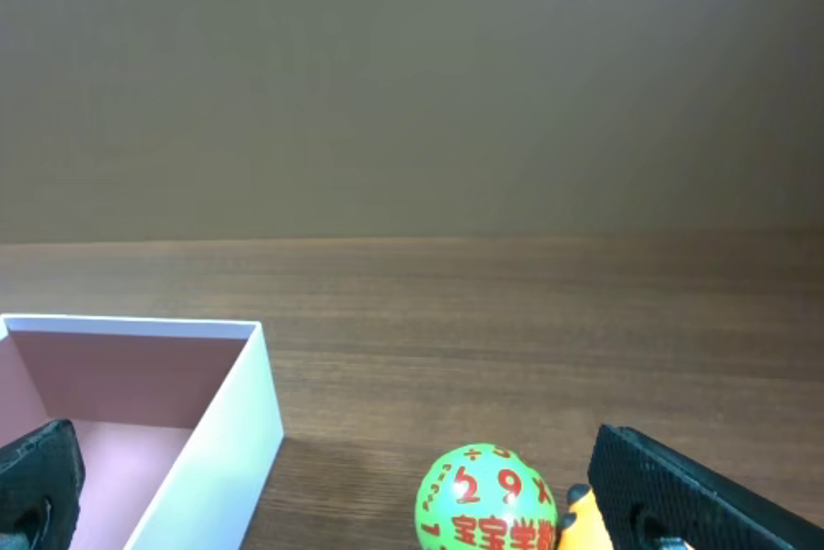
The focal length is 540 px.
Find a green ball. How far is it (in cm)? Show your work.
Location: (484, 498)
Opposite edges: (418, 496), (551, 496)
Size in pixels = 551 - 418 = 133 px
Actual size ≈ 5.9 cm
Depth = focal length × actual size / size in pixels = 540 × 5.9 / 133 = 24.0 cm
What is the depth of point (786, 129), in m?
0.520
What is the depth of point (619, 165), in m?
0.563
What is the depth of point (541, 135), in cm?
56.3
